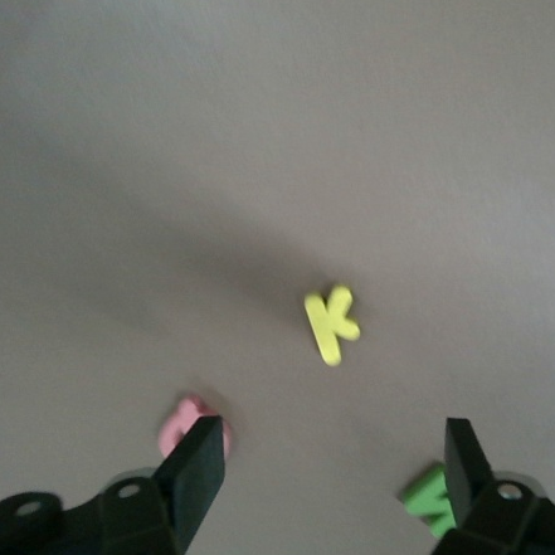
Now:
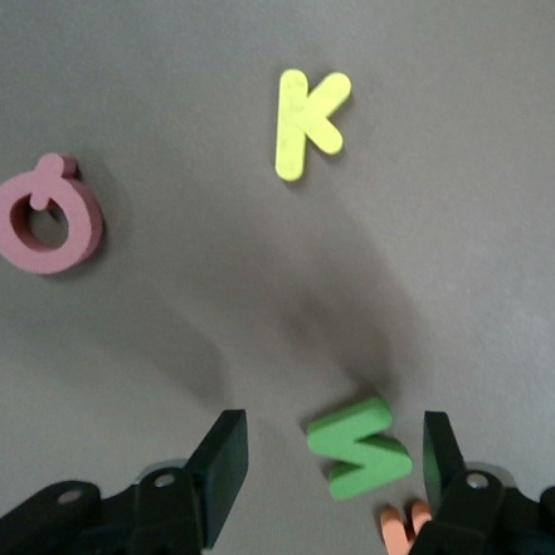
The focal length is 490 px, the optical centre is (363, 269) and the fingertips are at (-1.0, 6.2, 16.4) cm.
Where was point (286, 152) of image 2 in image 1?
[326, 347]
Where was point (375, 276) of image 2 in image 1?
[414, 399]
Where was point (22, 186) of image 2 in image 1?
[173, 424]
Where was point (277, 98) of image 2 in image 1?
[308, 317]
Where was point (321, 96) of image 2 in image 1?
[333, 305]
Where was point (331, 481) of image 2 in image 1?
[429, 527]
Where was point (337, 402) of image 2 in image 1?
[416, 475]
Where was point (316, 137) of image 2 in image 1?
[341, 331]
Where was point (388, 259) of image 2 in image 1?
[418, 386]
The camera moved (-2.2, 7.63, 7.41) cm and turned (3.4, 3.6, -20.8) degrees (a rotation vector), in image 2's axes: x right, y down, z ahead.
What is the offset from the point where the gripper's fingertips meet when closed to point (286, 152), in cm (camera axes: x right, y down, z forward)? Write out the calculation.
In image 1: (326, 347)
Lens distortion: small
Without the rotation = (326, 347) rotated by (-3.4, -3.6, 20.8) degrees = (264, 353)
Shift in y = 353 - 152 = 201 px
Pixels from centre = 353 - 269 = 84 px
Depth = (focal length · move down - pixels from centre · move ahead) / shift = (490 · 7.63 - 84 · 7.41) / 201 = (3738.7 - 622.44) / 201 = 3116.26 / 201 = 15.5 cm
Right of the camera = (x - centre x) · depth / focal length = (286 - 363) · 15.5 / 490 = -2.4 cm
Down from the camera = (y - centre y) · depth / focal length = (152 - 269) · 15.5 / 490 = -3.7 cm
From the fingertips = (right, down, depth) - fingertips = (-2.4, -3.7, 15.5) - (-1.0, 6.2, 16.4) = (-1.4, -9.9, -0.9) cm
Between the fingers? no
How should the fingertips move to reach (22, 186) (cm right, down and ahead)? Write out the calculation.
In image 1: (173, 424)
Lens distortion: small
Without the rotation = (173, 424) rotated by (-3.4, -3.6, 20.8) degrees = (83, 374)
Shift in y = 374 - 186 = 188 px
Pixels from centre = 374 - 269 = 105 px
Depth = (focal length · move down - pixels from centre · move ahead) / shift = (490 · 7.63 - 105 · 7.41) / 188 = (3738.7 - 778.05) / 188 = 2960.65 / 188 = 15.7 cm
Right of the camera ≈ -11.1 cm
Down from the camera ≈ -2.7 cm
From the fingertips = (right, down, depth) - fingertips = (-11.1, -2.7, 15.7) - (-1.0, 6.2, 16.4) = (-10.1, -8.9, -0.7) cm
Between the fingers? no
